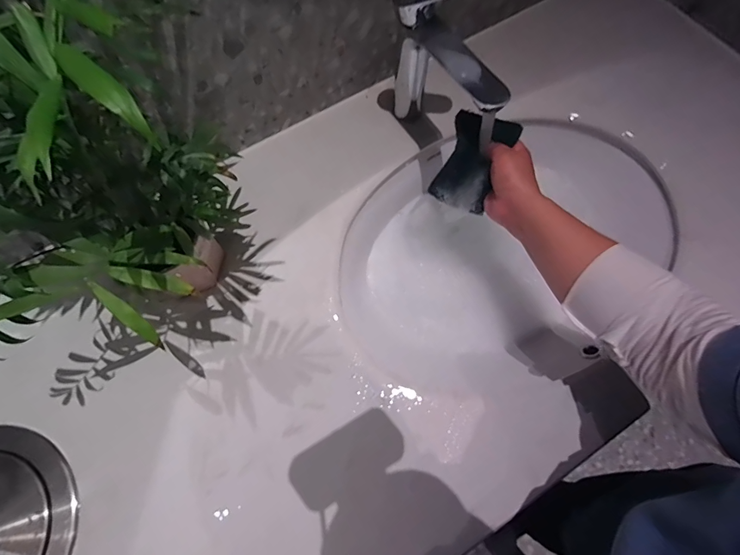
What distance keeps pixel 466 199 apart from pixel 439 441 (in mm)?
306

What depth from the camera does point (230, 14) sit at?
42.9 centimetres

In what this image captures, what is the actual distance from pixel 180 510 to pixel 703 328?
550 millimetres

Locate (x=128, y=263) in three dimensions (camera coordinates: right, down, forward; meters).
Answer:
(-0.204, -0.012, 0.328)

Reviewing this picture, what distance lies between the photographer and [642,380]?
0.348 m

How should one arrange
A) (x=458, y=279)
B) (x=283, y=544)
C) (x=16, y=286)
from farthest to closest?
(x=458, y=279) → (x=283, y=544) → (x=16, y=286)

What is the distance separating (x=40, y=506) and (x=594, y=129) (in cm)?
90.5

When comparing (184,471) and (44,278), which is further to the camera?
(184,471)

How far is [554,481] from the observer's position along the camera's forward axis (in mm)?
438

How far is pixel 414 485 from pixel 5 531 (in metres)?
0.465

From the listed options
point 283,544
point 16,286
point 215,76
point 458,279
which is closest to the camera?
point 16,286

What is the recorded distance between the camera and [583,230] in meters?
0.414

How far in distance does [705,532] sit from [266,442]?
39.8cm

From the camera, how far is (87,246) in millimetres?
329

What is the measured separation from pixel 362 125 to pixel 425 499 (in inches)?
20.69

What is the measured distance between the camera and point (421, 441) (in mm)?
456

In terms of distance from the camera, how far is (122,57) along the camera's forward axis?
0.404 metres

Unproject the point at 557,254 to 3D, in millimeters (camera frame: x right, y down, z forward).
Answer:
(205, -25, 422)

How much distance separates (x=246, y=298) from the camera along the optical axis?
520mm

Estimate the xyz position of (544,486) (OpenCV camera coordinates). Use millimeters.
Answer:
(198, 236, 439)

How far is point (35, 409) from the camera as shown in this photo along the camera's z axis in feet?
1.552

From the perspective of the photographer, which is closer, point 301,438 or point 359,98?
point 301,438

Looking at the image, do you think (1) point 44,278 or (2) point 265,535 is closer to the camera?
(1) point 44,278
